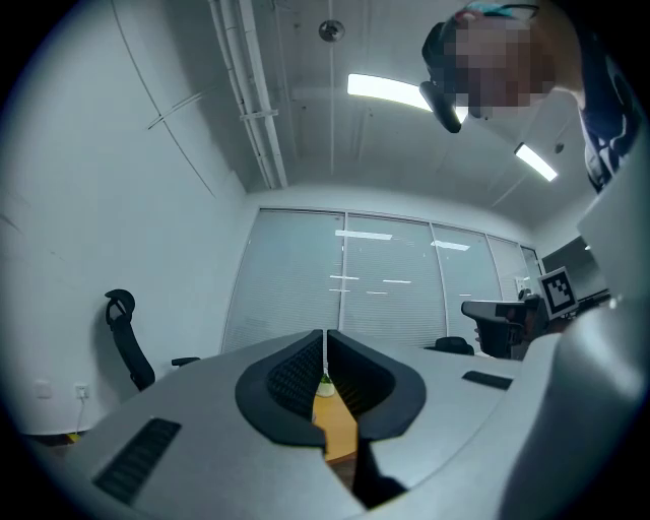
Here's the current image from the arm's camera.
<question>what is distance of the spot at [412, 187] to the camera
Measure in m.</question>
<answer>2.021</answer>
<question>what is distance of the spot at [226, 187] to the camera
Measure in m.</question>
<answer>1.509</answer>
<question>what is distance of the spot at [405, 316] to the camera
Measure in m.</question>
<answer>1.308</answer>
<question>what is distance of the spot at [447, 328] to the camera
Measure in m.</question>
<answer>1.227</answer>
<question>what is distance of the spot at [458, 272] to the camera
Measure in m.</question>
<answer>1.478</answer>
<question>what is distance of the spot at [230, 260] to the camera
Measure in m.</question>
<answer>1.541</answer>
